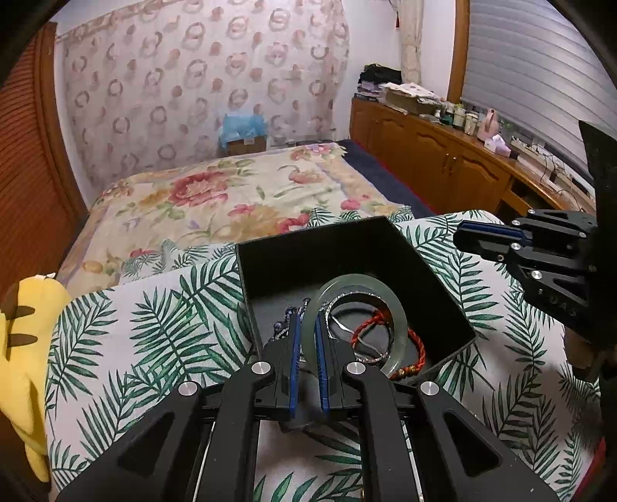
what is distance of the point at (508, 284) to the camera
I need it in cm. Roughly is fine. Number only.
22
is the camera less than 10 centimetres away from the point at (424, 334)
no
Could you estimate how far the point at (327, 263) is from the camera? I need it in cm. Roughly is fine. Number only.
20
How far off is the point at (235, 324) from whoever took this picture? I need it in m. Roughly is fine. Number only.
0.18
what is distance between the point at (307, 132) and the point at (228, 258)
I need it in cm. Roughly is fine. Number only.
195
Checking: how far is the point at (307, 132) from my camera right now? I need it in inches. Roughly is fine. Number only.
72
